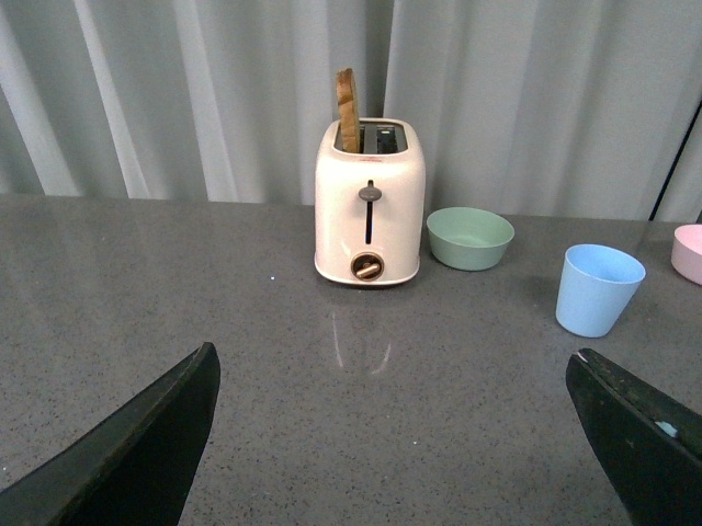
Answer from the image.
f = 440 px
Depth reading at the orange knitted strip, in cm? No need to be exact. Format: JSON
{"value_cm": null}
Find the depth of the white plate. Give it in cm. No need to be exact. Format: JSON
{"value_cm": null}
